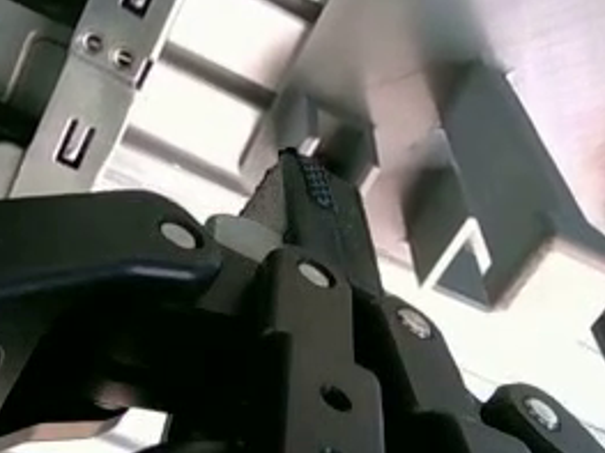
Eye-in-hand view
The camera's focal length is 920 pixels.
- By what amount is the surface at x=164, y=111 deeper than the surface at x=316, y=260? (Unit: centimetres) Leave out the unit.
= 24.3
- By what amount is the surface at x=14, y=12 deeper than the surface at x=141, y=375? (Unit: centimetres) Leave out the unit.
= 7.7
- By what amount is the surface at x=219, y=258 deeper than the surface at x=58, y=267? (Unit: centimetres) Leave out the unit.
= 2.2
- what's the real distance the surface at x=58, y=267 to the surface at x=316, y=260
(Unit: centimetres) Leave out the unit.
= 4.2
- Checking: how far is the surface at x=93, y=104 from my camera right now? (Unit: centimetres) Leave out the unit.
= 18.9
